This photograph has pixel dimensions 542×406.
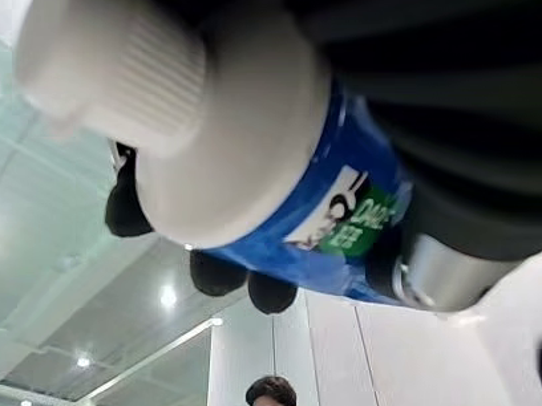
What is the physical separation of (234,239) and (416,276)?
46 mm

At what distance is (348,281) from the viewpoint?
12.5cm

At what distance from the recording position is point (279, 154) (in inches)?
3.28

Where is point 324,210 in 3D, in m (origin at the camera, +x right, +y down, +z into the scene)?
(0.012, 0.002, 0.094)

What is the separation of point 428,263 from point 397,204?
1.5cm

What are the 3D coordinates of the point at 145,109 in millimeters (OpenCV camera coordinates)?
(-23, -17, 76)

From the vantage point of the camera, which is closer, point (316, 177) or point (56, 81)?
point (56, 81)

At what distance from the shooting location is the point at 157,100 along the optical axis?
2.99 inches

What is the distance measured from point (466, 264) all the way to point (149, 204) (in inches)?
2.85

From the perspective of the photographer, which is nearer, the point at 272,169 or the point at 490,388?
the point at 272,169

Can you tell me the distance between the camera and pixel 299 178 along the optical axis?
87 millimetres

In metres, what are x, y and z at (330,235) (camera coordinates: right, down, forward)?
(0.014, 0.008, 0.101)

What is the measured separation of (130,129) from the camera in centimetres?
7.7

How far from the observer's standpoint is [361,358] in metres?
1.210

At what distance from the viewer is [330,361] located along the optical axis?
4.265 feet

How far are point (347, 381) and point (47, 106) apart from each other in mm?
1302

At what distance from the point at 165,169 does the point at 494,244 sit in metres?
0.067

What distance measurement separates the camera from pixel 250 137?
0.277 feet

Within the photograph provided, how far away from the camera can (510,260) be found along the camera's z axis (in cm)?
8.0

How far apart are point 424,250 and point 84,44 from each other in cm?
7.5

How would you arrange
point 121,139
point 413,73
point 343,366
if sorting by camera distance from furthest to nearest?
point 343,366 > point 121,139 > point 413,73

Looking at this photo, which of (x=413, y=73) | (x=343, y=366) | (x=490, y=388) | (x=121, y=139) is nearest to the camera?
(x=413, y=73)

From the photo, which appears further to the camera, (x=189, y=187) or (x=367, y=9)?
(x=189, y=187)
